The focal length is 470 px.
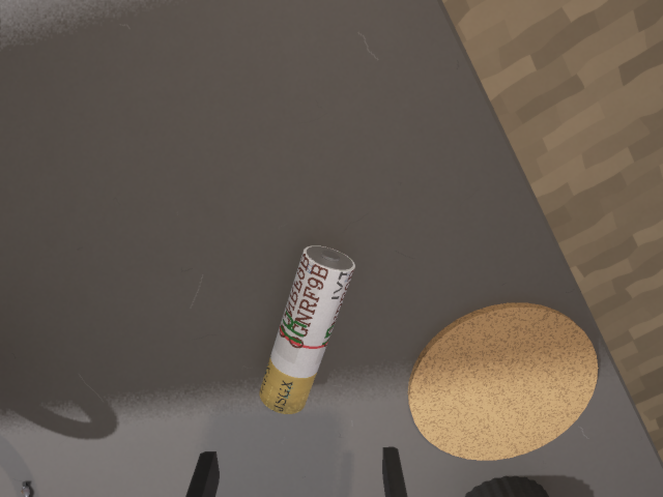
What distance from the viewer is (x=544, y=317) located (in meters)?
0.207

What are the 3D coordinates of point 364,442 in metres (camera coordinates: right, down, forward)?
(0.016, 0.097, 0.234)

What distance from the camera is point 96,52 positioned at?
0.158 metres

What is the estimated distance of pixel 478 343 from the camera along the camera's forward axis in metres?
0.210

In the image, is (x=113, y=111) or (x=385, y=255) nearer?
(x=113, y=111)

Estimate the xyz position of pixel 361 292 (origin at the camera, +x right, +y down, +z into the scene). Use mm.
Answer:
(13, 19, 201)

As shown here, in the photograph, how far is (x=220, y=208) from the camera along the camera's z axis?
0.598 feet

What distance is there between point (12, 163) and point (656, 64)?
0.998 m

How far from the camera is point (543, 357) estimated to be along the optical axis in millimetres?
215

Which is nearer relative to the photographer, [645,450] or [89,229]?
[89,229]

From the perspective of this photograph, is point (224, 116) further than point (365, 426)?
No

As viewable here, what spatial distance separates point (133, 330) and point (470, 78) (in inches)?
6.65

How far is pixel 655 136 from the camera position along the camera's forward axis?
2.892 ft

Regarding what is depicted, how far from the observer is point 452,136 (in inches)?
6.96

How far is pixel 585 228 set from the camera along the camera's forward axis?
948mm

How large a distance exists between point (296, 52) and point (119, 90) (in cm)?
6.3
